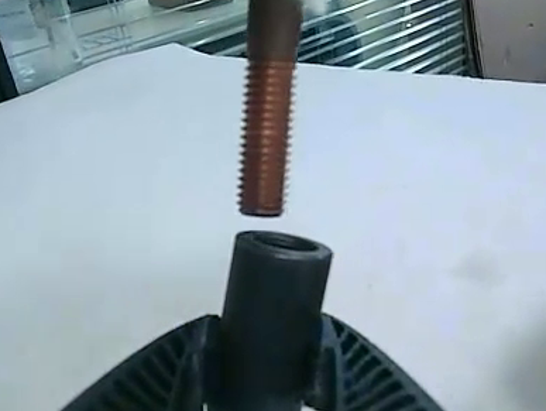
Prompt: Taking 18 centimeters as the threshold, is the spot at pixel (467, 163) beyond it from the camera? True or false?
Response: True

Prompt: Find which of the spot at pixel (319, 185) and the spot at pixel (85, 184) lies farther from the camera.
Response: The spot at pixel (85, 184)

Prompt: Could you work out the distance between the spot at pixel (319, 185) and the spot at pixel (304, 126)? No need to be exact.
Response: About 10 centimeters

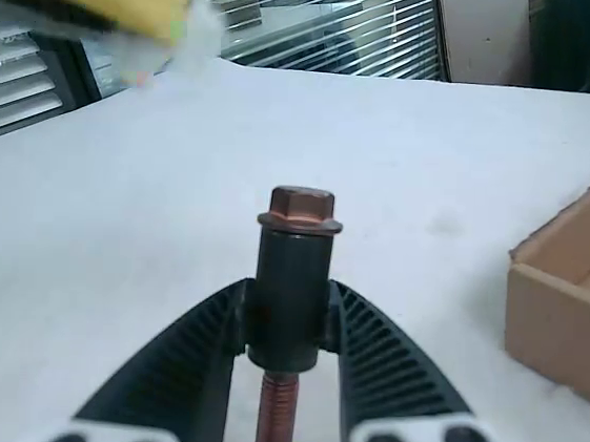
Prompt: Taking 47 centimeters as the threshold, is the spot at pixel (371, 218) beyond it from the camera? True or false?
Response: False

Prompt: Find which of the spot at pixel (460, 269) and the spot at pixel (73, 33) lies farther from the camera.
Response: The spot at pixel (460, 269)

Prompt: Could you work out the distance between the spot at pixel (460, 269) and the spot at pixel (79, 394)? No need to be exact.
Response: About 17 centimeters

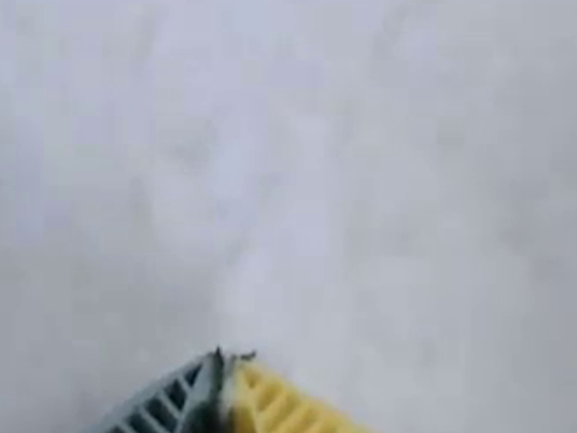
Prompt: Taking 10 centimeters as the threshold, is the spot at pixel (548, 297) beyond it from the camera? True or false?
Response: True

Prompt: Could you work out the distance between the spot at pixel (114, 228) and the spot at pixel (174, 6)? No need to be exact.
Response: About 4 centimeters

